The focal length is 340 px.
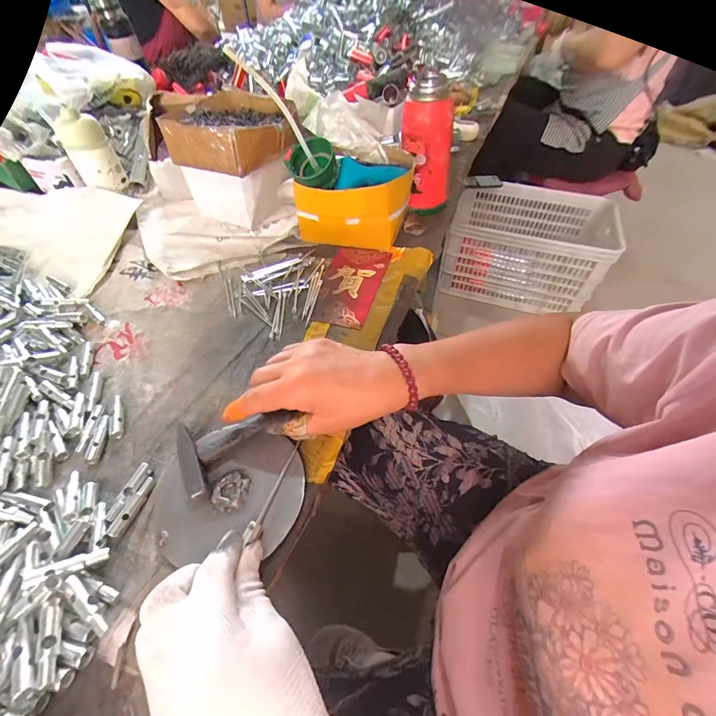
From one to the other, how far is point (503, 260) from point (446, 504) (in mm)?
983

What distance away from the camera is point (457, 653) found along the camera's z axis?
0.327 metres

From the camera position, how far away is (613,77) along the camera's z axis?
96.5cm

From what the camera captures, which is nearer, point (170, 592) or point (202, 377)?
point (170, 592)

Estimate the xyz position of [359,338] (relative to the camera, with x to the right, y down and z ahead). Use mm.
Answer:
(1, -24, 425)

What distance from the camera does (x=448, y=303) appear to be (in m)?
1.279

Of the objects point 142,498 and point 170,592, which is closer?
point 170,592

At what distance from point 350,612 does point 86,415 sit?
2.176 feet

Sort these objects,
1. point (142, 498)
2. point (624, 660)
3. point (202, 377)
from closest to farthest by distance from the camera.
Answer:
point (624, 660), point (142, 498), point (202, 377)

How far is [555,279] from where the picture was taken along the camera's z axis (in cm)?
113.1

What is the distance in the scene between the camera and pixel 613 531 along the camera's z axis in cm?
23.0

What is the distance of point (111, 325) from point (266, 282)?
0.210m

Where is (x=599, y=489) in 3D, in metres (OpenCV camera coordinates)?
(0.174, 0.095, 0.248)

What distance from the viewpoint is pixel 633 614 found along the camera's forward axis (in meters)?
0.207

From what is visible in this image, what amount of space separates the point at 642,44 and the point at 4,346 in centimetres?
150.7

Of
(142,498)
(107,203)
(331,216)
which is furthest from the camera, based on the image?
(107,203)

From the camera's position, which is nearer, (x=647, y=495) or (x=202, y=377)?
(x=647, y=495)

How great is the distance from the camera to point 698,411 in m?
0.224

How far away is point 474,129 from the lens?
835mm

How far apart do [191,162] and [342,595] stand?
34.34 inches

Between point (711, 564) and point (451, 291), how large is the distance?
3.896 ft

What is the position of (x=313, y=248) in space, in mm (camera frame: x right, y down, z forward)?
(-72, -175, 551)

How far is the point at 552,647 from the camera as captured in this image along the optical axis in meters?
0.232
